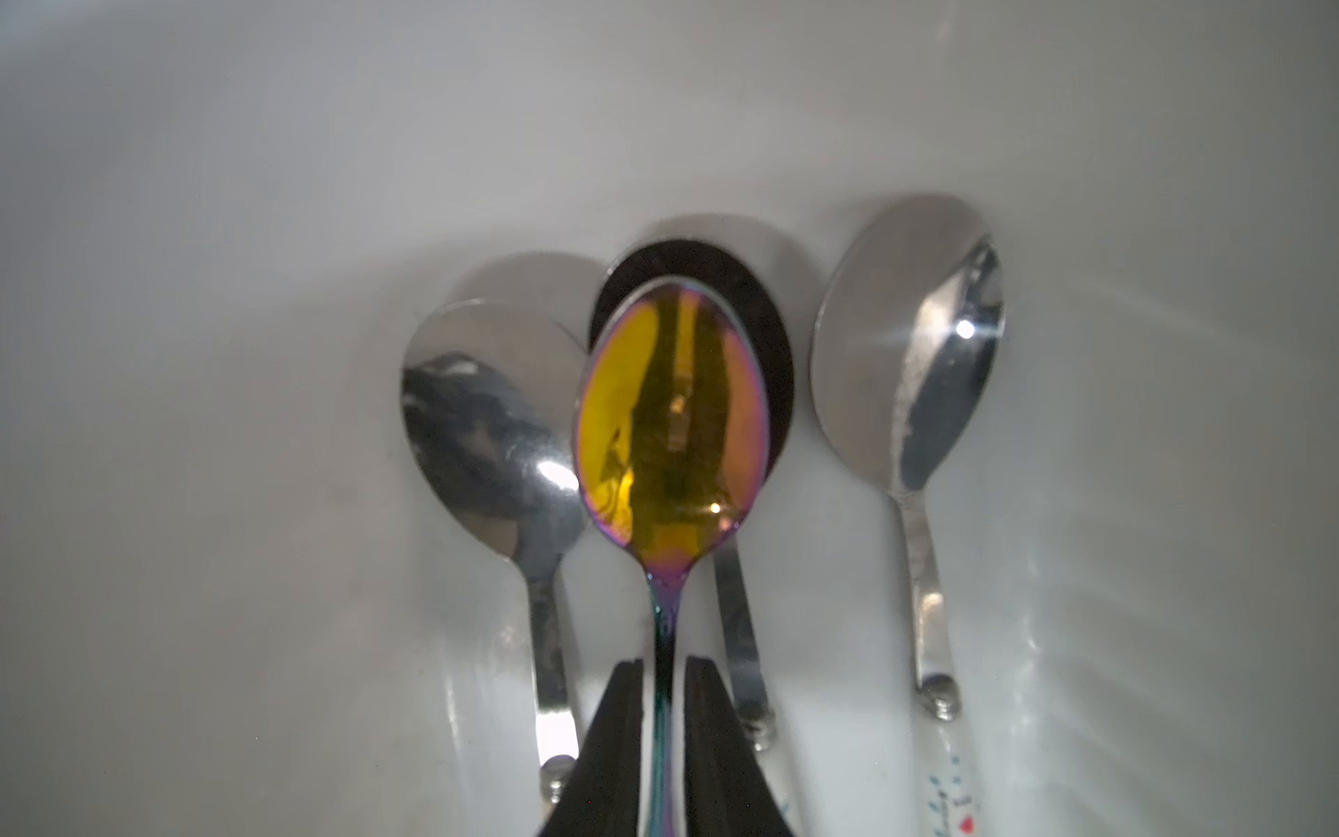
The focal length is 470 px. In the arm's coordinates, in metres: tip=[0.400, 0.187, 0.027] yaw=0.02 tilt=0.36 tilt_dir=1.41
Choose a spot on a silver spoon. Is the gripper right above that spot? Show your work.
Silver spoon: pixel (909, 326)
Where the gripper would land: (666, 684)
Gap right in the image ≈ 0.041 m
Gap up in the image ≈ 0.067 m
Image right, in the arm's axes = (cos(yaw), sin(yaw)) = (cos(0.02), sin(0.02)) = (1.000, 0.020)
Image up, in the arm's axes = (-sin(yaw), cos(yaw)) = (-0.020, 1.000)
Move = gap right * image right + gap up * image up = 0.041 * (1.000, 0.020) + 0.067 * (-0.020, 1.000) = (0.040, 0.068) m
Goal = tip + move = (0.400, 0.187) + (0.040, 0.068) = (0.440, 0.255) m
Length of the move = sqrt(0.040^2 + 0.068^2) = 0.079 m
Lined up (within 0.02 m)? 0.079 >= 0.02, so no
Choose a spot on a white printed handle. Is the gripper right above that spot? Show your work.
White printed handle: pixel (946, 765)
Where the gripper would land: (666, 684)
Gap right in the image ≈ 0.062 m
Gap up in the image ≈ -0.020 m
Image right, in the arm's axes = (cos(yaw), sin(yaw)) = (cos(0.02), sin(0.02)) = (1.000, 0.020)
Image up, in the arm's axes = (-sin(yaw), cos(yaw)) = (-0.020, 1.000)
Move = gap right * image right + gap up * image up = 0.062 * (1.000, 0.020) + (-0.020) * (-0.020, 1.000) = (0.062, -0.019) m
Goal = tip + move = (0.400, 0.187) + (0.062, -0.019) = (0.462, 0.168) m
Length of the move = sqrt(0.062^2 + (-0.019)^2) = 0.065 m
Lined up (within 0.02 m)? 0.065 >= 0.02, so no
